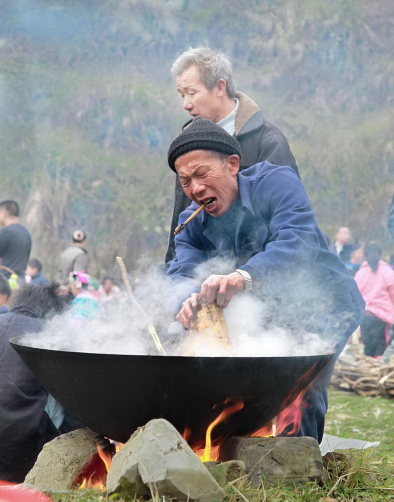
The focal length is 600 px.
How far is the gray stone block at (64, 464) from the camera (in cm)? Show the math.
Opposite edges: (85, 428), (41, 490)
Physical size ≈ 31.2 cm
Size in the image = √((85 - 41)² + (490 - 428)²) = 76 px
Distance = focal length × physical size / size in the image = 600 × 31.2 / 76 = 246.3 cm
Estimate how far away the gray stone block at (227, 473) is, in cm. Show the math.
Opposite edges: (205, 466), (244, 463)
Physical size ≈ 14.4 cm
Size in the image = √((244 - 205)² + (466 - 463)²) = 39 px
Distance = focal length × physical size / size in the image = 600 × 14.4 / 39 = 221.5 cm
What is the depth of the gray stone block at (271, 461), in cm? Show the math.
Opposite edges: (219, 459), (322, 459)
Physical size ≈ 39.4 cm
Size in the image = 322 - 219 = 103 px
Distance = focal length × physical size / size in the image = 600 × 39.4 / 103 = 229.5 cm
